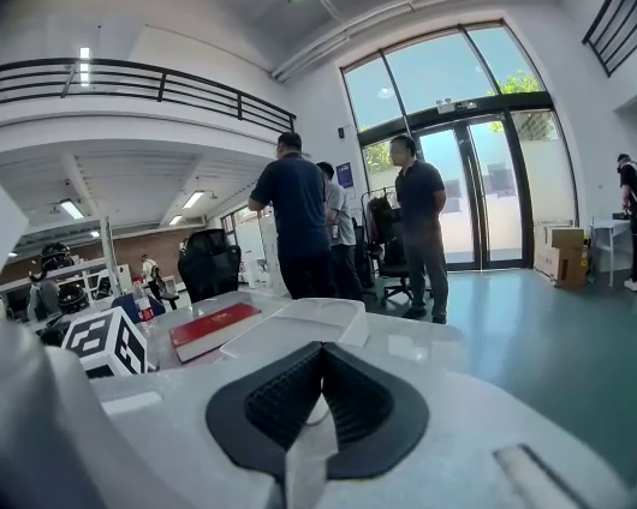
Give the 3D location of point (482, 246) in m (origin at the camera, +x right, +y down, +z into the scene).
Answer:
(2.467, -0.125, 2.170)

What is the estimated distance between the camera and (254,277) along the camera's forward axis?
4.845 m

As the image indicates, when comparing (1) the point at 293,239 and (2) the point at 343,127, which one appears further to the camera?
(2) the point at 343,127

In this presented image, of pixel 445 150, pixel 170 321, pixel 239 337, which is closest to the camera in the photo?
pixel 239 337

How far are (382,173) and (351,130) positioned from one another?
936 mm

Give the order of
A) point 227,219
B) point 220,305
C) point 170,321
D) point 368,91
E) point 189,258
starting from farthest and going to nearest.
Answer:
point 227,219, point 368,91, point 189,258, point 220,305, point 170,321

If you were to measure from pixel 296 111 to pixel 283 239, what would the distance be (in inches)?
143.17

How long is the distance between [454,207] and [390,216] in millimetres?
1072

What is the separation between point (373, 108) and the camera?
2.677 metres

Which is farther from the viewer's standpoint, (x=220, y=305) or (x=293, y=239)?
(x=293, y=239)

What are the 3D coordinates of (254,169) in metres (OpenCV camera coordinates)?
(-1.377, -1.803, 3.596)

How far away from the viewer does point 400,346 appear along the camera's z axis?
33.1 centimetres

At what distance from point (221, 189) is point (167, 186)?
1.402 meters

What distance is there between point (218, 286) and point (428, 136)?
3.429 metres

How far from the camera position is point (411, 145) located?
4.035ft

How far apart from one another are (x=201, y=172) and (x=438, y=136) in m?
4.178

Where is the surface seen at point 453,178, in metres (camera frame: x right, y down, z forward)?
(2.038, -1.170, 2.252)

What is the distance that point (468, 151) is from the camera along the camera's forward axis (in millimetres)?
2019

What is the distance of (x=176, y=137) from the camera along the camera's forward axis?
5.319ft

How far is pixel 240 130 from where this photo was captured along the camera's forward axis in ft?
7.260

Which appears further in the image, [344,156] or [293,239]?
[344,156]

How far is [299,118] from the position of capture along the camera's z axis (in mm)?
3276

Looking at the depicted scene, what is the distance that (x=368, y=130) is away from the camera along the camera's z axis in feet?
9.140
